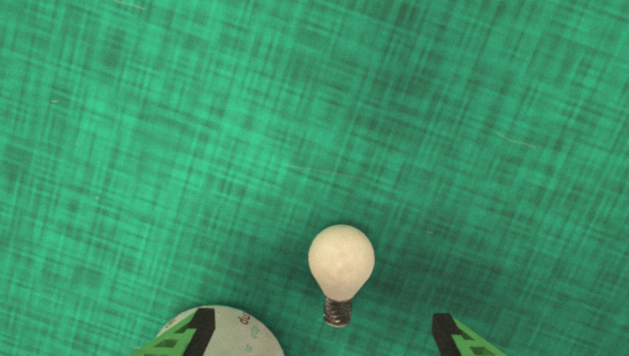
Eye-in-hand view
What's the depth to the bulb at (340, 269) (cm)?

About 18 centimetres.

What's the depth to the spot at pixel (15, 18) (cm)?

About 20 centimetres.

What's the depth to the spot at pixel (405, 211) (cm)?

About 20 centimetres.

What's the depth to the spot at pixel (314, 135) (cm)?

About 20 centimetres.

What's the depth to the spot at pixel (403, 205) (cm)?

About 20 centimetres.

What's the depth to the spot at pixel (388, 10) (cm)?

About 19 centimetres.

